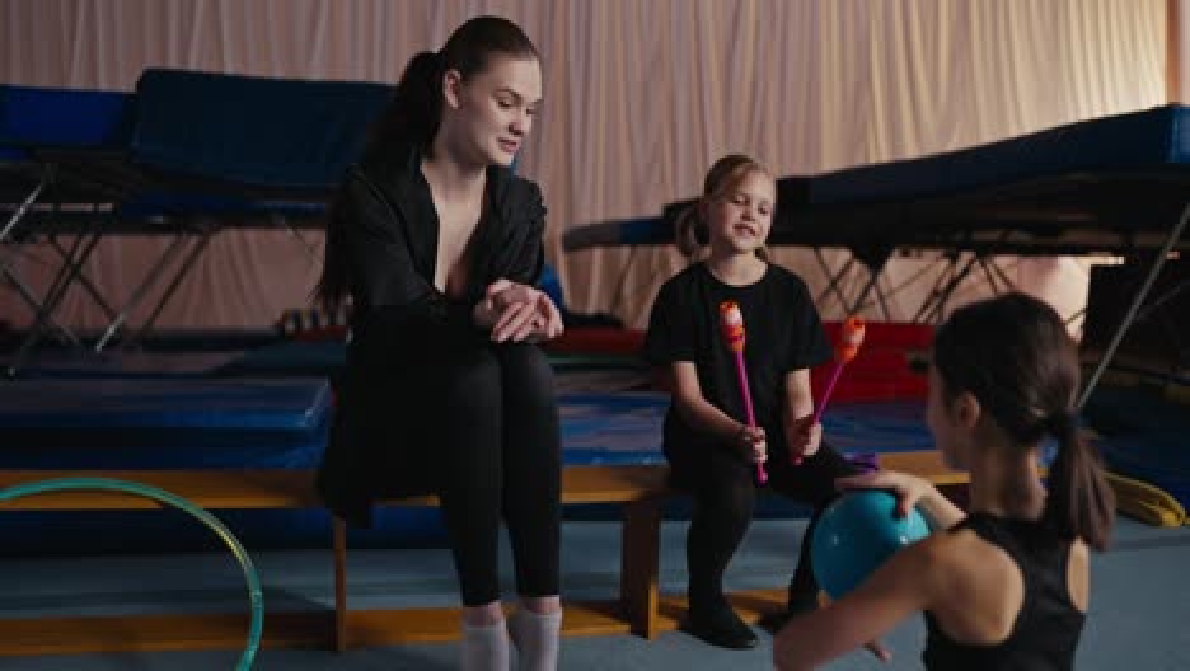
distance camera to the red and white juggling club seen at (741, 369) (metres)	2.87
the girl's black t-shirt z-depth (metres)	3.23
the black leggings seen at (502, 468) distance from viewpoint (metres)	2.78
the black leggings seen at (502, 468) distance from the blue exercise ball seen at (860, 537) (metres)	0.70
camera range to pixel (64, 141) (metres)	3.90
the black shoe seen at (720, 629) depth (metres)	3.03
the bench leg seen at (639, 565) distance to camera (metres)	3.07
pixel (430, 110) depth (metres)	3.00
